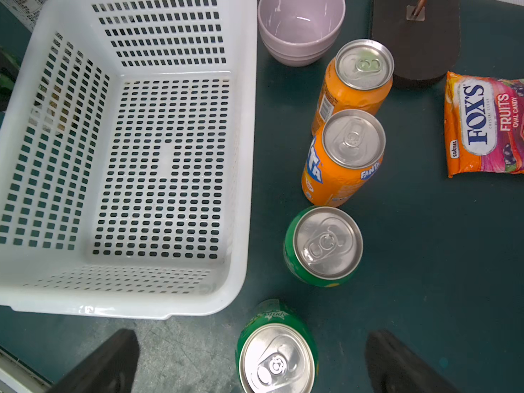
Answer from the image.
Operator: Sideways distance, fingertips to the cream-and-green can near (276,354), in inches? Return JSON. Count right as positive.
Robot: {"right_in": 0.9}
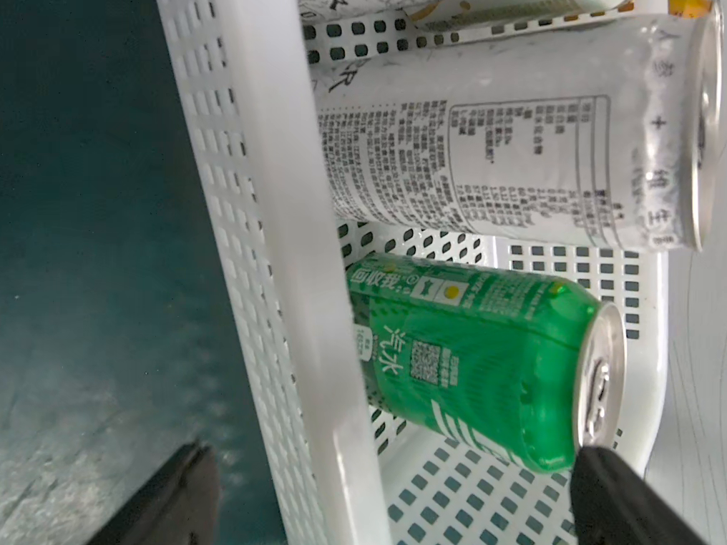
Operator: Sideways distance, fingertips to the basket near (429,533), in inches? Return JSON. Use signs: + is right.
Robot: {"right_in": 0.6}
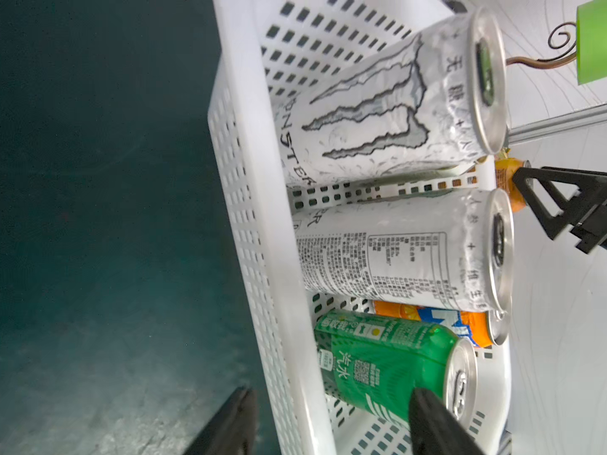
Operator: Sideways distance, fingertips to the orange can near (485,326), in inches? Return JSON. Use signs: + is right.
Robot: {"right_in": 4.5}
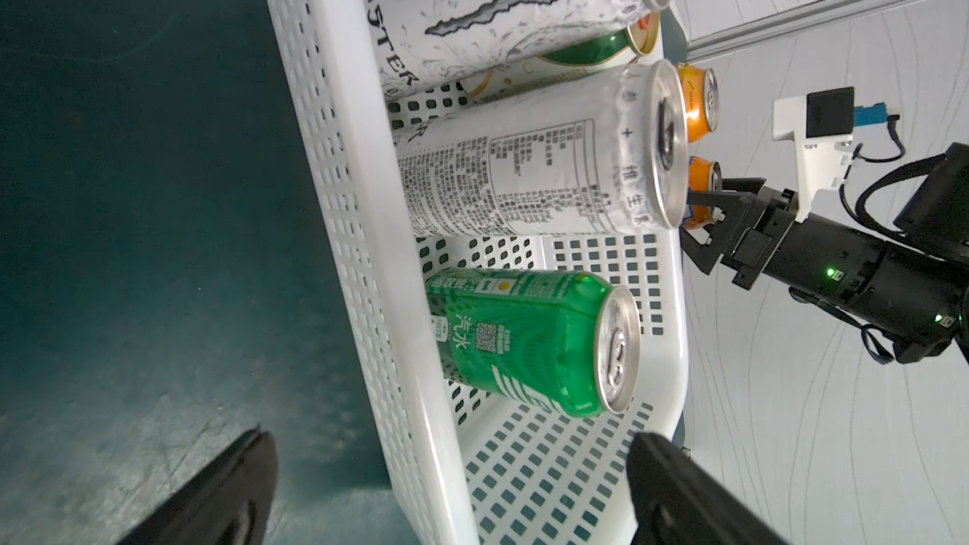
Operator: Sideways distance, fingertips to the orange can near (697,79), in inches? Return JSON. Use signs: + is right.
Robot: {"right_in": 8.2}
